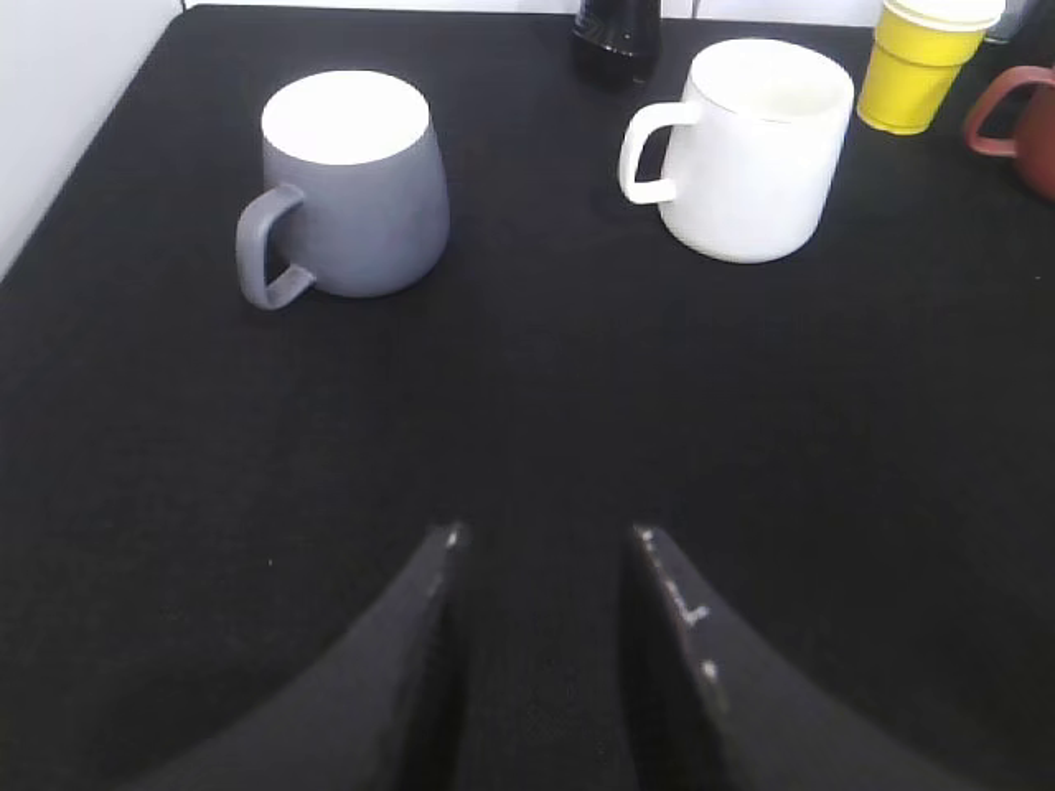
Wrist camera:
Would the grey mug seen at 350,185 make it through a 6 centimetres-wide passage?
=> no
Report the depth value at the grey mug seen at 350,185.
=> 34.3 centimetres
